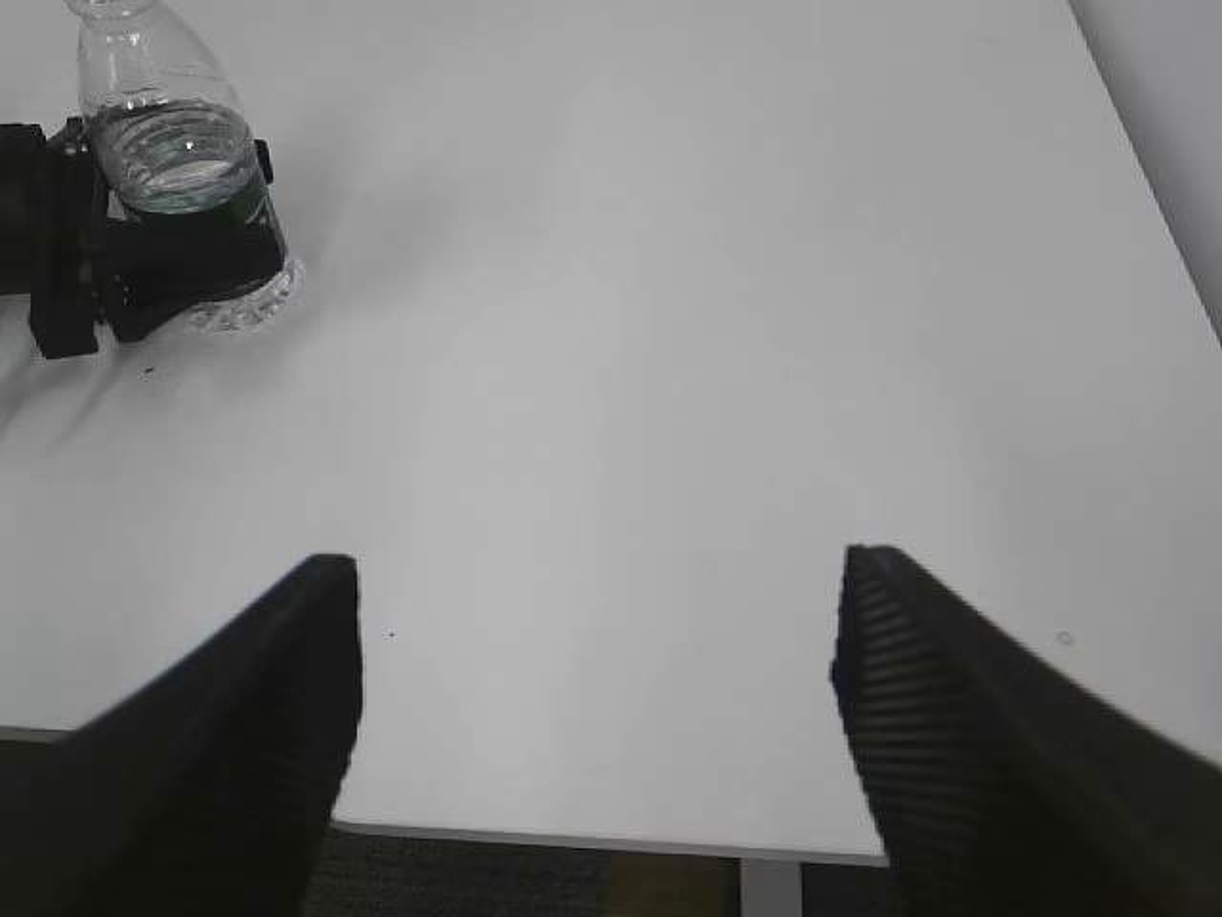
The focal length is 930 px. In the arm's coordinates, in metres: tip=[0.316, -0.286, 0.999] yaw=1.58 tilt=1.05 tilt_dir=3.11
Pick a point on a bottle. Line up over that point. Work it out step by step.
Bottle: pixel (172, 142)
Going straight down, the gripper lands at: (543, 914)
Gap right in the image ≈ -0.153 m
Gap up in the image ≈ 0.255 m
Image right, in the arm's axes = (cos(yaw), sin(yaw)) = (cos(1.58), sin(1.58)) = (-0.009, 1.000)
Image up, in the arm's axes = (-sin(yaw), cos(yaw)) = (-1.000, -0.009)
Move = gap right × image right + gap up × image up = -0.153 × (-0.009, 1.000) + 0.255 × (-1.000, -0.009) = (-0.254, -0.155) m
Target = tip + move = (0.316, -0.286) + (-0.254, -0.155) = (0.062, -0.441) m
Length of the move = √((-0.254)² + (-0.155)²) = 0.298 m
Already lined up (within 0.02 m)? 0.298 ≥ 0.02, so no
